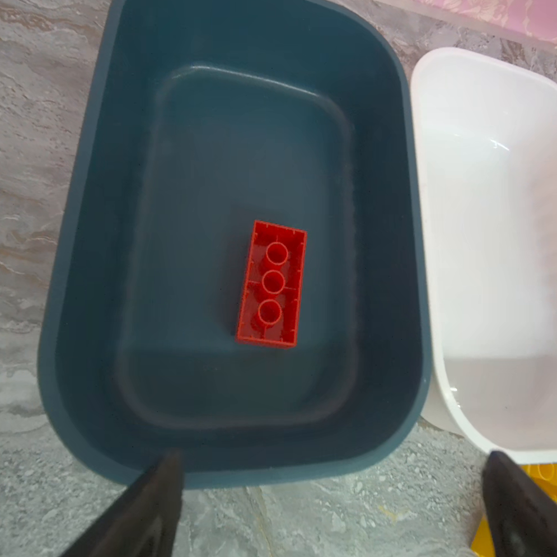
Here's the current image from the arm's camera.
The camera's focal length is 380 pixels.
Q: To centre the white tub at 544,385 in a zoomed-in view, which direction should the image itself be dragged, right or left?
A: left
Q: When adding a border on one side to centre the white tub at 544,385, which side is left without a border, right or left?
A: left
